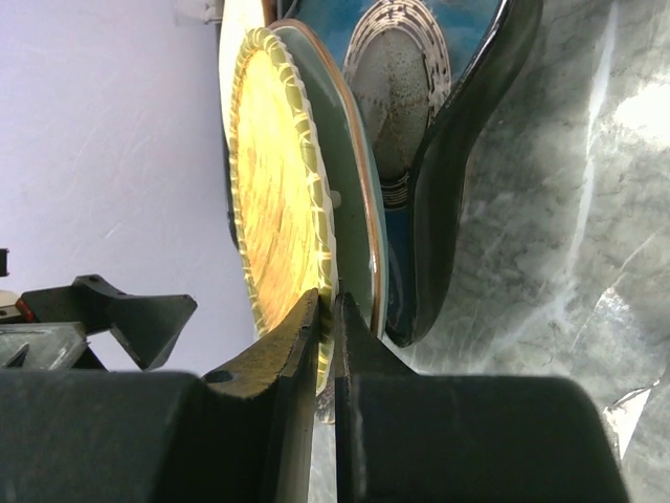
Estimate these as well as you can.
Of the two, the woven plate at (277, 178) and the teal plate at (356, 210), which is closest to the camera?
teal plate
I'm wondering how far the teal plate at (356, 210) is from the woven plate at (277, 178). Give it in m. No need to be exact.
0.10
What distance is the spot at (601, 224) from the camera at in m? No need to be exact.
0.13
